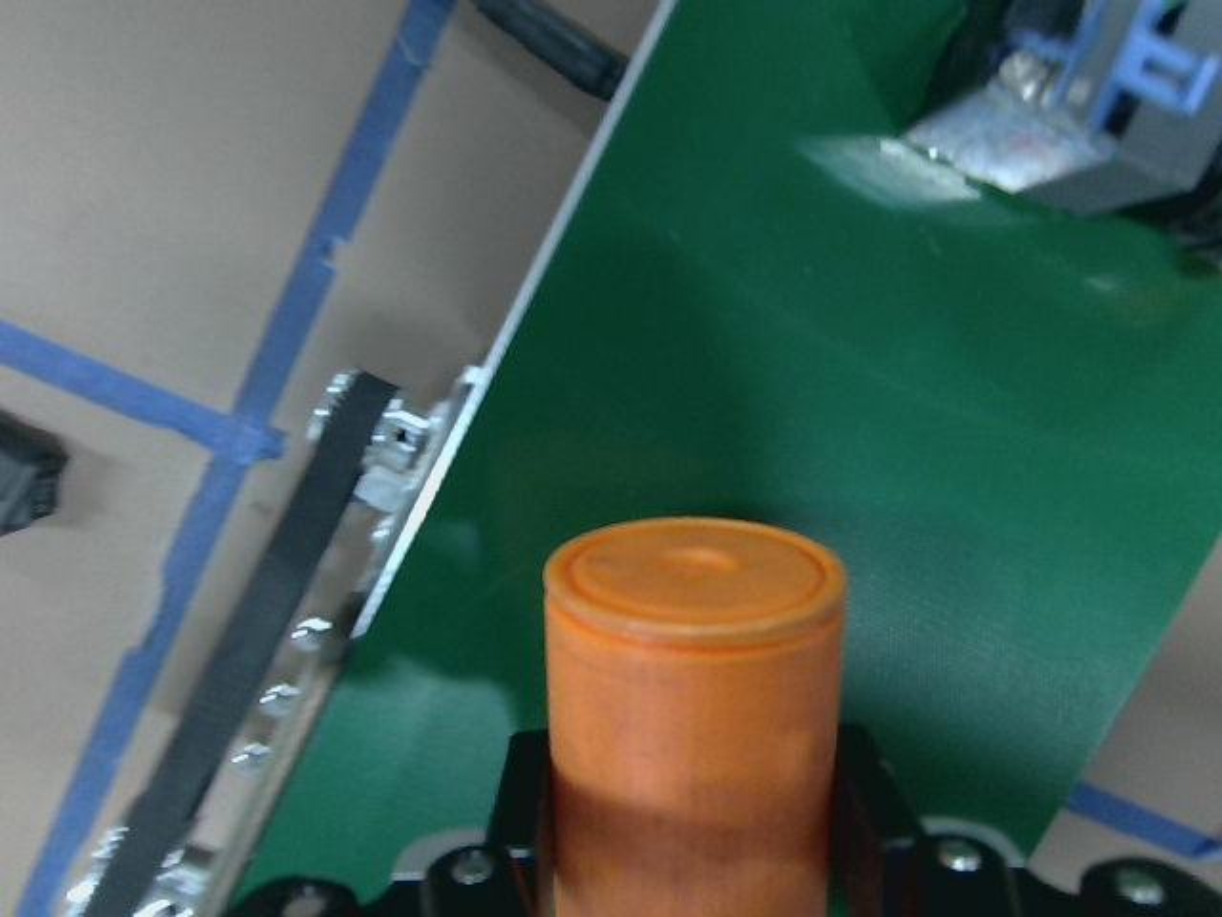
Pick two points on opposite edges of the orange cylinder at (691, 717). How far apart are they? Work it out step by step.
Actual size ≈ 4.4 cm
Opposite edges: (550, 717), (837, 717)
Size in pixels = 837 - 550 = 287 px
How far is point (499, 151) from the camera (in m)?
0.22
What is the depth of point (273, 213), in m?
0.22
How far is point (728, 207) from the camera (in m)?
0.16
